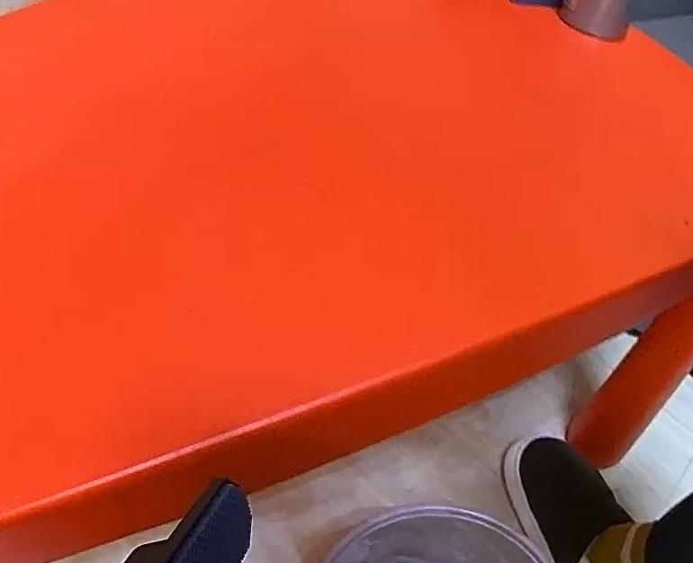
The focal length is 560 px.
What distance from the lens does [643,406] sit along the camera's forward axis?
53.6 cm

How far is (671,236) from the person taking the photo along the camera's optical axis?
0.247 meters

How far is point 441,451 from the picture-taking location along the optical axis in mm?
663

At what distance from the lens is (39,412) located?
0.174 m

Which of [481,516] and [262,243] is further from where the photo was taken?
[481,516]

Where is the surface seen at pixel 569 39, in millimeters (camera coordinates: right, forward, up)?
(178, 415, 213)

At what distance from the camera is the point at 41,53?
37.0cm

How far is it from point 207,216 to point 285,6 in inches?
10.27

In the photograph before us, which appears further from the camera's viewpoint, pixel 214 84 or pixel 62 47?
pixel 62 47

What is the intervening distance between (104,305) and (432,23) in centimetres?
33.0

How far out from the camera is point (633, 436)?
585 millimetres

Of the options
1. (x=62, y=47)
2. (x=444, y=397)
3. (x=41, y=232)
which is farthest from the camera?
(x=62, y=47)

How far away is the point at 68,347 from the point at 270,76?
0.686ft

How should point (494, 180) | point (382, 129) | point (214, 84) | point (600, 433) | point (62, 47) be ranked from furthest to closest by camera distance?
point (600, 433) → point (62, 47) → point (214, 84) → point (382, 129) → point (494, 180)

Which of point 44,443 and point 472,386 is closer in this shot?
point 44,443

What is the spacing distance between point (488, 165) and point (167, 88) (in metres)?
0.200

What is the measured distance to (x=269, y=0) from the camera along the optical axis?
425 millimetres

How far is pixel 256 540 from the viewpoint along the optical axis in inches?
23.02

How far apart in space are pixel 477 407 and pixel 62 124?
598 mm

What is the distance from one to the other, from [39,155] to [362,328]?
0.217 m

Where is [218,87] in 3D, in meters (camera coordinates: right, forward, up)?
(-0.082, 0.319, 0.117)

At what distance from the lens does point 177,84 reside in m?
0.322

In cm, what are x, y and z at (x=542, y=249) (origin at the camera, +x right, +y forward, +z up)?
(8.6, 23.4, 1.5)
